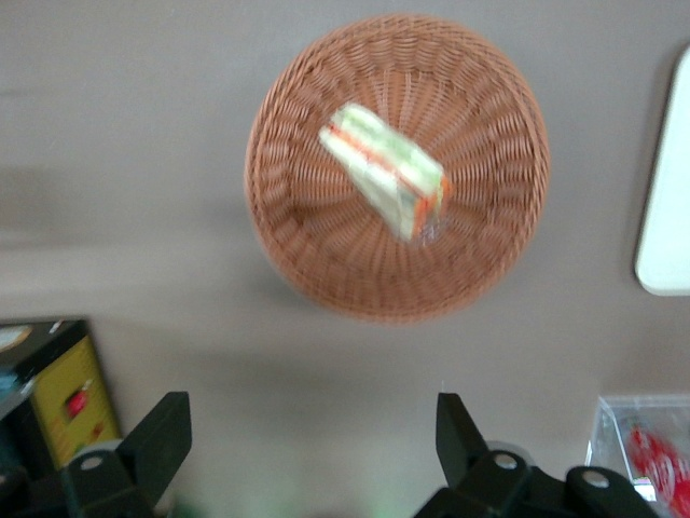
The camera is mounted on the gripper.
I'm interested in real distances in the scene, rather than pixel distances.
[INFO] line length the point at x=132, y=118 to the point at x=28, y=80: 110 mm.
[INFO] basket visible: Yep.
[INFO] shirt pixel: Can't see any shirt.
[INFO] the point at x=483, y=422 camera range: 557 mm.
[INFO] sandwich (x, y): x=388, y=186
